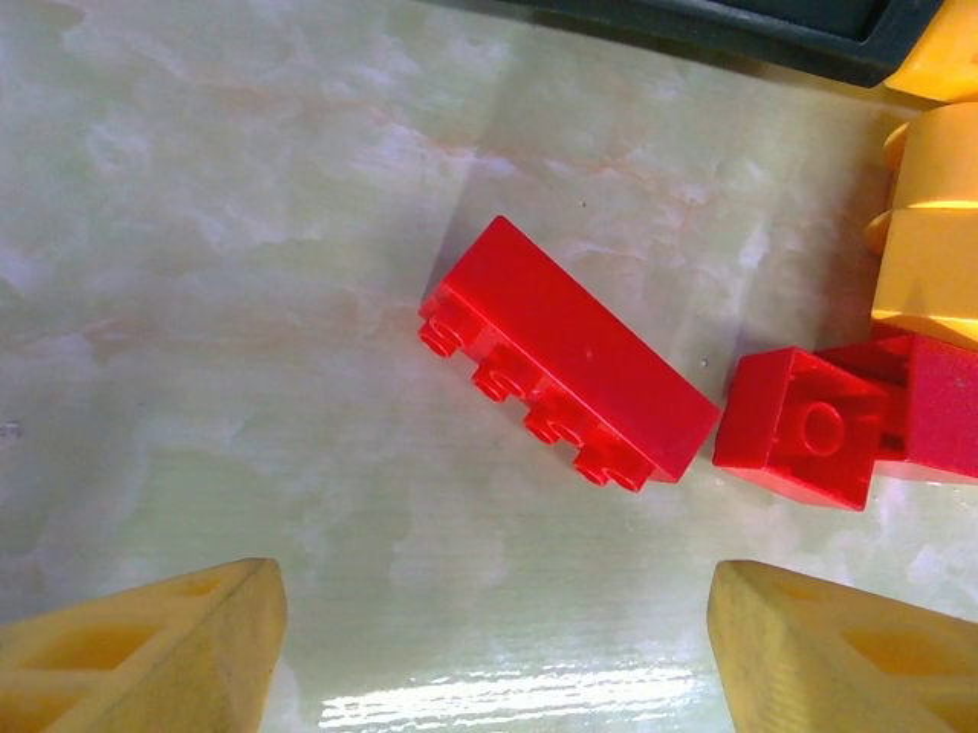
Q1. Rejecting the object shown lower in the frame, which of the orange-yellow brick at (932, 229) or the small square red brick at (803, 429) would be chosen?
A1. The orange-yellow brick

Q2. Would a block dropped immediately to the image-left of the long red studded plastic brick at (566, 374) crowd the space between the long red studded plastic brick at (566, 374) and the orange-yellow brick at (932, 229)?
A2. No

Q3. Which way would a fan aimed from the small square red brick at (803, 429) at the long red studded plastic brick at (566, 374) push the air, right or left as seen by the camera?
A3. Left

Q4. Which side should I shove the small square red brick at (803, 429) from, left or right, so it slides out of the frame across the closer side edge?
A4. Left

